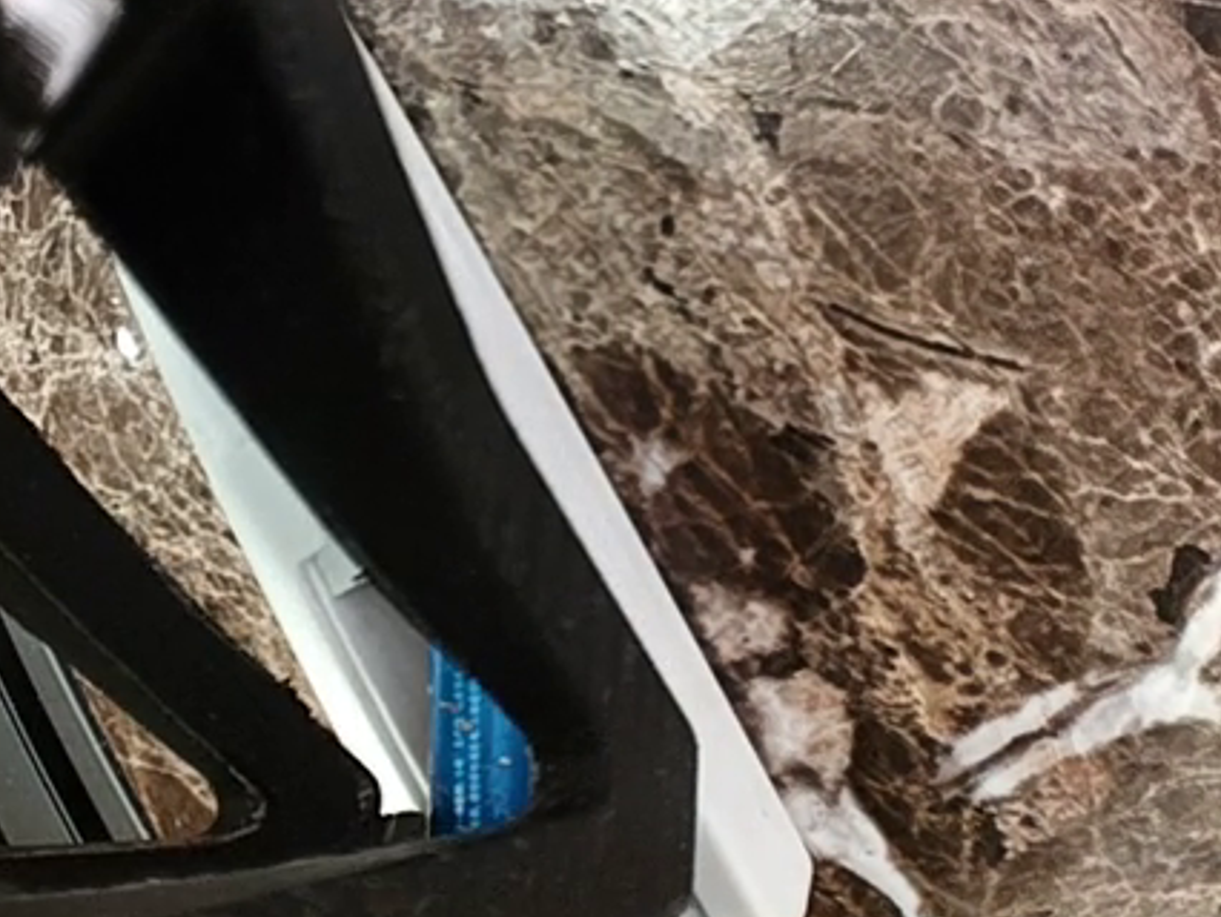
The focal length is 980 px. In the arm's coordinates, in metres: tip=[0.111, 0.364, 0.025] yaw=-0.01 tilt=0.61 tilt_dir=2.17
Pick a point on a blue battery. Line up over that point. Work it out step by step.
Blue battery: at (482, 775)
Spot straight below the gripper: (481, 847)
Gap right in the image ≈ 0.002 m
Gap up in the image ≈ 0.011 m
Image right, in the arm's axes = (cos(yaw), sin(yaw)) = (cos(-0.01), sin(-0.01)) = (1.000, -0.010)
Image up, in the arm's axes = (-sin(yaw), cos(yaw)) = (0.010, 1.000)
Move = gap right · image right + gap up · image up = 0.002 · (1.000, -0.010) + 0.011 · (0.010, 1.000) = (0.002, 0.011) m
Goal = tip + move = (0.111, 0.364) + (0.002, 0.011) = (0.113, 0.375) m
Length of the move = √(0.002² + 0.011²) = 0.011 m
Already lined up (within 0.02 m)? 0.011 < 0.02, so yes
